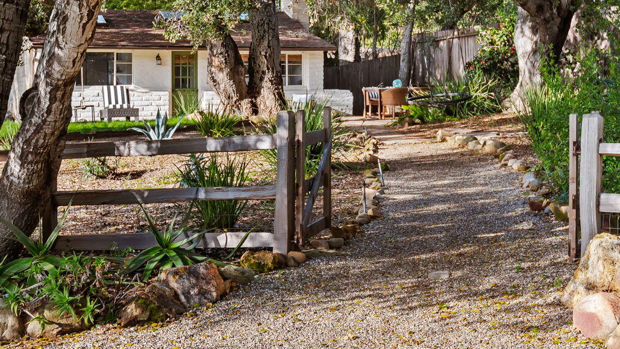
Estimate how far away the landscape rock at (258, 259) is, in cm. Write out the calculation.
Edge pixels: (238, 262), (283, 260)
Physical span ≈ 33.2 cm
Apparent span = √((283 − 238)² + (262 − 260)²) = 45 px
Focal length ≈ 830 px
Depth = focal length × physical span / apparent span = 830 × 33.2 / 45 = 612.4 cm
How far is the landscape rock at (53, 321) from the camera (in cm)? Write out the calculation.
Edge pixels: (25, 324), (90, 324)
Physical span ≈ 37.7 cm
Apparent span = 90 − 25 = 65 px
Depth = focal length × physical span / apparent span = 830 × 37.7 / 65 = 481.4 cm
